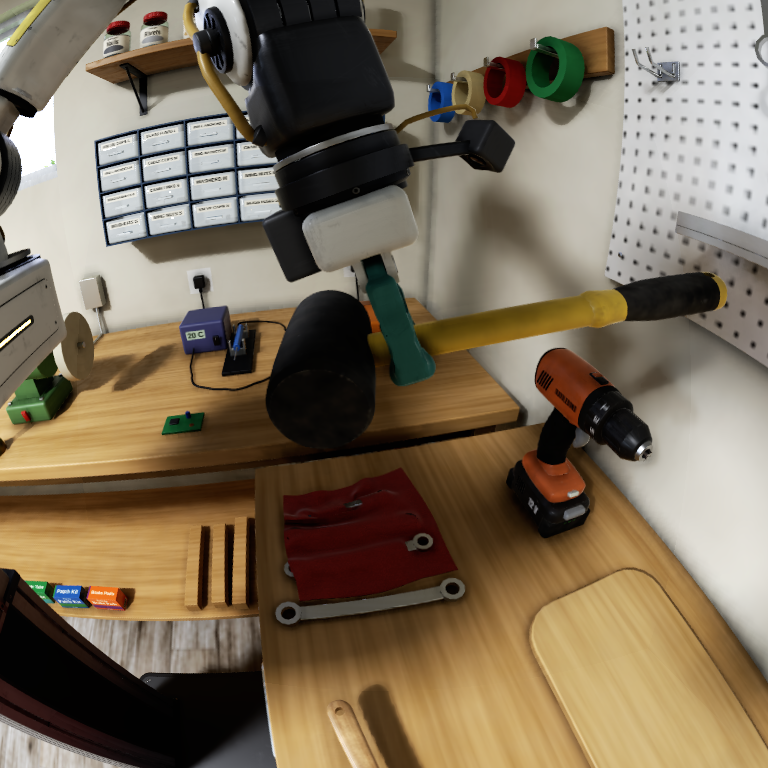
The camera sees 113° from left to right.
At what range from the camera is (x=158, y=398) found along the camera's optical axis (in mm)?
749

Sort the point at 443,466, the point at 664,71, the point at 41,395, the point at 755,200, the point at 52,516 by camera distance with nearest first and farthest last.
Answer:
the point at 755,200, the point at 664,71, the point at 443,466, the point at 41,395, the point at 52,516

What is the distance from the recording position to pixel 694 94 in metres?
0.26

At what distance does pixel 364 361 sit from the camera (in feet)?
0.65

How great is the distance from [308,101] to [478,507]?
517 mm

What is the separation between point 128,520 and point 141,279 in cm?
90.9

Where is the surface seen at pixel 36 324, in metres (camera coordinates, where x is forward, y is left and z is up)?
(0.231, 0.288, 0.049)

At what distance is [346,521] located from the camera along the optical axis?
501 millimetres

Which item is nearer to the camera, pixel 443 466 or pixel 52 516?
pixel 443 466

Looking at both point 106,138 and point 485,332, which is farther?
point 106,138

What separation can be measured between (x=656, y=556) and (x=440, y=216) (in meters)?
1.05

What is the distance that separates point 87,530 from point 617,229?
1.83 m

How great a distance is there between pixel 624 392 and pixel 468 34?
3.086ft

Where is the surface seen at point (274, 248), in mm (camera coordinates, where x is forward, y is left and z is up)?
(178, 54, 66)

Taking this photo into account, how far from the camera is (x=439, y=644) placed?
35.0 cm

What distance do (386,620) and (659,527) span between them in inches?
16.27

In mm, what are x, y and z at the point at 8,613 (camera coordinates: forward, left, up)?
(291, 520, -318)

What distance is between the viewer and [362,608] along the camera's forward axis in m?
0.39

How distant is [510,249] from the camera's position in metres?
0.78

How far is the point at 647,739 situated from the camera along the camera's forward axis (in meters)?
0.21

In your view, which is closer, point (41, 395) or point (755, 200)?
point (755, 200)

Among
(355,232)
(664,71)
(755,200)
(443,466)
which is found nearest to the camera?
(355,232)

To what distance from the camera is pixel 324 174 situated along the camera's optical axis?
5.72 inches
